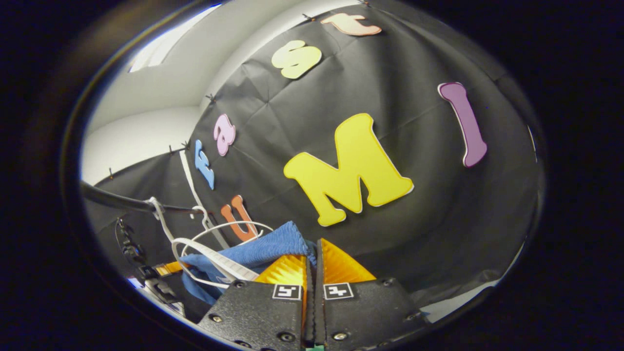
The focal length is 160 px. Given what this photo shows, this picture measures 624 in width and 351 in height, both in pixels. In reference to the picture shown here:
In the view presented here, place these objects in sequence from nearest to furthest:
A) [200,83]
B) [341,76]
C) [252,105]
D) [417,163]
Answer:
[417,163] < [341,76] < [252,105] < [200,83]

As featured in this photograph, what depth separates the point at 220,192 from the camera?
32.58 inches

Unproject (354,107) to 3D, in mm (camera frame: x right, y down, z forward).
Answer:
(125, -249, 423)

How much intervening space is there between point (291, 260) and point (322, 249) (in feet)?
0.10

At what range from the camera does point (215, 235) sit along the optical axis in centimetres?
89.9

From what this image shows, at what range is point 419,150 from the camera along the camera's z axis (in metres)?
0.36

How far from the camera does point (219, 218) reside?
90.6 centimetres

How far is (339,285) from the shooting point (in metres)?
0.07

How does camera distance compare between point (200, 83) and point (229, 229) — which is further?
point (200, 83)

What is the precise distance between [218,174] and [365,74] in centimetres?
90.9

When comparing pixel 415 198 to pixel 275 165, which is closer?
pixel 415 198

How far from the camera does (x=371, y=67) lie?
1.186ft

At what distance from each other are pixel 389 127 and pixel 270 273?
457 millimetres

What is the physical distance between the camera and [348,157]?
446mm

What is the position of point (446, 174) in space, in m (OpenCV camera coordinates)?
(0.390, -0.015, 0.335)

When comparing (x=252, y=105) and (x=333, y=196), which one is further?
(x=252, y=105)

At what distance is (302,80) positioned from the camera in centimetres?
48.7

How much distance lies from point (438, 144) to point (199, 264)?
0.61 meters

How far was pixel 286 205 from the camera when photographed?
1.960ft

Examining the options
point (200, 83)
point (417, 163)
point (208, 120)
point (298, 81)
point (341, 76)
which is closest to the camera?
point (417, 163)

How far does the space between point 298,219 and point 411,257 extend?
465 millimetres

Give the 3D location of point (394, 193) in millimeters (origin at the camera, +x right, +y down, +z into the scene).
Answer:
(234, 47, 409)

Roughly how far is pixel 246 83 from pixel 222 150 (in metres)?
0.43
